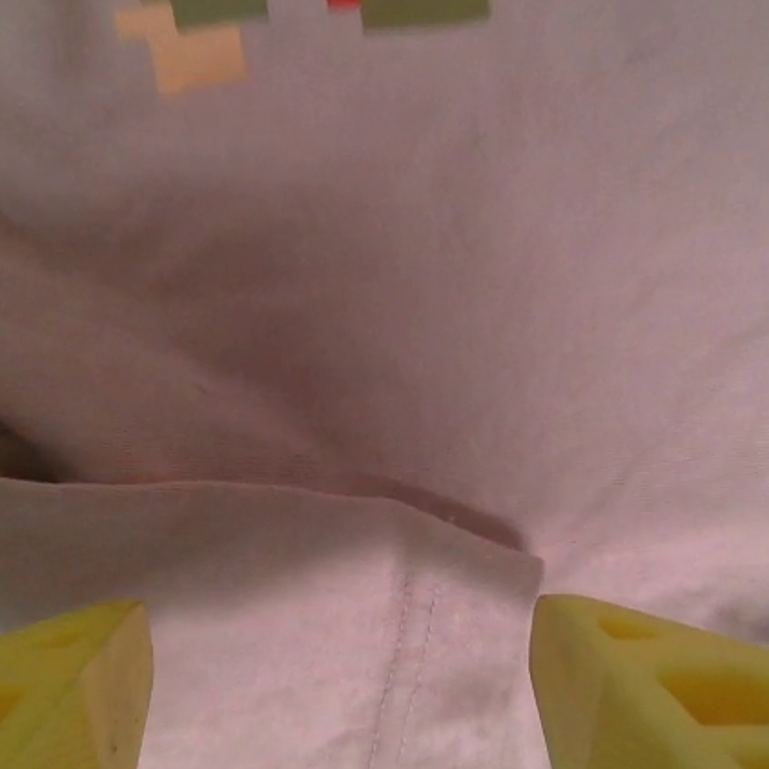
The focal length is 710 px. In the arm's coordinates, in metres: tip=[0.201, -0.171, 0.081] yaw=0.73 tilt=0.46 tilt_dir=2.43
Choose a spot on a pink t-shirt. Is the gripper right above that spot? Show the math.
Pink t-shirt: pixel (505, 297)
Going straight down, the gripper lands at: (355, 535)
Error right in the picture ≈ 0.033 m
Error up in the picture ≈ 0.049 m
Picture right, in the arm's axes = (cos(yaw), sin(yaw)) = (cos(0.73), sin(0.73)) = (0.745, 0.667)
Picture up, in the arm's axes = (-sin(yaw), cos(yaw)) = (-0.667, 0.745)
Move = error right × picture right + error up × picture up = 0.033 × (0.745, 0.667) + 0.049 × (-0.667, 0.745) = (-0.008, 0.059) m
Target = tip + move = (0.201, -0.171) + (-0.008, 0.059) = (0.193, -0.112) m
Distance to move = √((-0.008)² + 0.059²) = 0.060 m
Lined up (within 0.02 m)? 0.060 ≥ 0.02, so no
